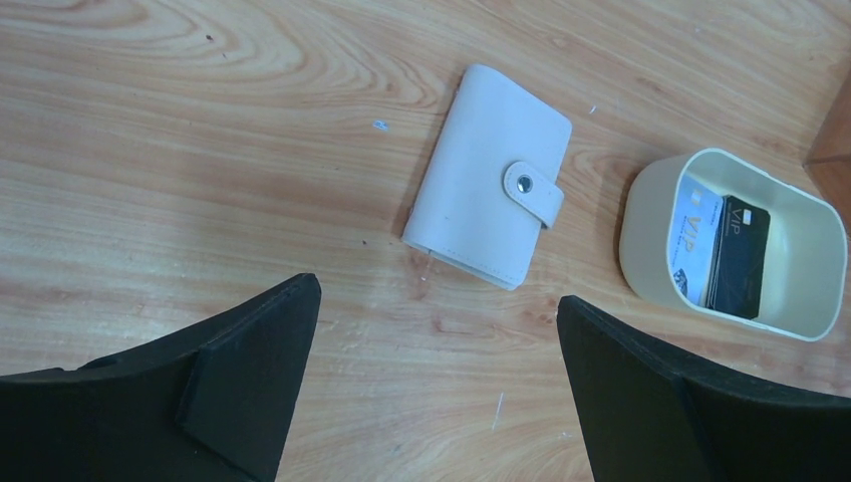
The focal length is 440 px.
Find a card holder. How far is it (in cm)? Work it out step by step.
Position in the image: (480, 181)
Edge pixels: (461, 268), (530, 94)
Span in pixels = √((530 − 461)² + (268 − 94)²) = 187 px
True span ≈ 10.6 cm
Distance from the camera = focal length × true span / span in pixels = 440 × 10.6 / 187 = 24.9 cm
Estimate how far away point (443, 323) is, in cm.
24.1
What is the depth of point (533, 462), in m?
0.264
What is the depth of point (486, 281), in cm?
25.1
